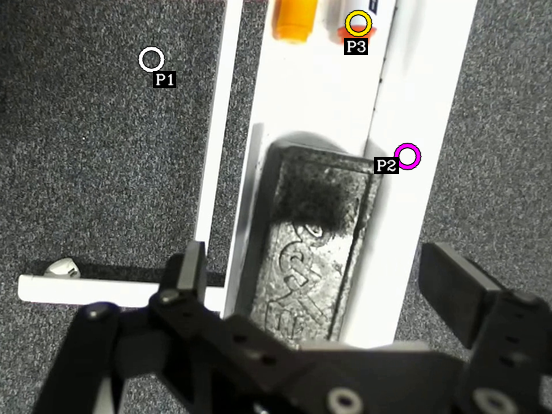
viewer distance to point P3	183 mm
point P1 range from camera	875 mm
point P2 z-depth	202 mm
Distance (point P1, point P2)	821 mm
